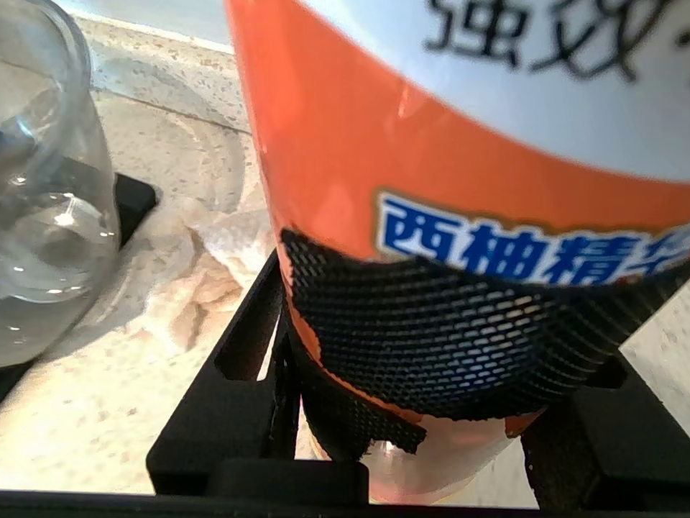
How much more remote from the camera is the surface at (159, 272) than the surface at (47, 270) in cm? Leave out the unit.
3.3
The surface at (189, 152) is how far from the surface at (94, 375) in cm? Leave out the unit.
13.5
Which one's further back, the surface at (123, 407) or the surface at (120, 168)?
surface at (120, 168)
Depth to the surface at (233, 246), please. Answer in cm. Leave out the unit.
20.8
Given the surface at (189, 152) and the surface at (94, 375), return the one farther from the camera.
surface at (189, 152)
